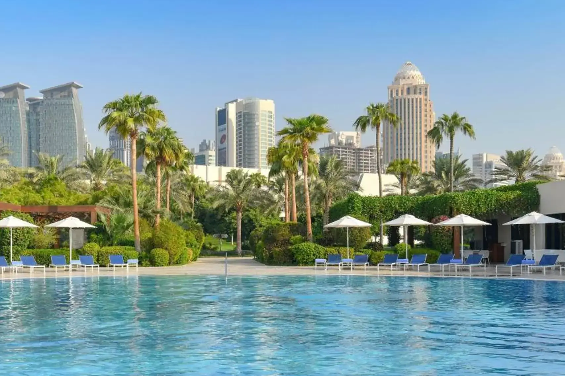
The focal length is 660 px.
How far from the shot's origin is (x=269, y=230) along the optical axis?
118 ft

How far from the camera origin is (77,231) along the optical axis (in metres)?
34.1

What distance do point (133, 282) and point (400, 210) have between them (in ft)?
60.9

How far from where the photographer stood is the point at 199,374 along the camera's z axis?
863 centimetres

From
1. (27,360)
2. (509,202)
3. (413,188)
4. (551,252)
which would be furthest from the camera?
(413,188)

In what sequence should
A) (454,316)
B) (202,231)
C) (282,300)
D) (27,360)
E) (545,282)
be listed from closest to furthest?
1. (27,360)
2. (454,316)
3. (282,300)
4. (545,282)
5. (202,231)

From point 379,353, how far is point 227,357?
2389 millimetres

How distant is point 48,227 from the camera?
31.3 metres

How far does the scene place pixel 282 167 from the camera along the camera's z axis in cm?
3828

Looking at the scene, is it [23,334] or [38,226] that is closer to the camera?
[23,334]

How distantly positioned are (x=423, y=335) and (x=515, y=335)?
1.66m

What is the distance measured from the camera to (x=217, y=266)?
33373mm

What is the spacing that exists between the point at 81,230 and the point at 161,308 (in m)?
20.1

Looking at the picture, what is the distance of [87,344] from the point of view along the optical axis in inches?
422

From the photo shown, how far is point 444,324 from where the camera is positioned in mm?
13399

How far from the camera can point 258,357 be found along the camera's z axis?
9.84m

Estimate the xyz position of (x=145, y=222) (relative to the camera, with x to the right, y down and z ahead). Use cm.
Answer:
(-727, 182, 3455)

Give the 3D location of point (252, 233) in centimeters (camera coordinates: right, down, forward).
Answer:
(-225, 338, 4827)

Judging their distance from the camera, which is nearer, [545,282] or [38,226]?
[545,282]

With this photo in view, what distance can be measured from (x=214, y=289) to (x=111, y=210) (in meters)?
17.7

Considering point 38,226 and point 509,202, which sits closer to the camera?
point 38,226

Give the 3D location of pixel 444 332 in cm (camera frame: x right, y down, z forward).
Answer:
(298, 270, 1238)

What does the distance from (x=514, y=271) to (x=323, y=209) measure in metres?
29.1
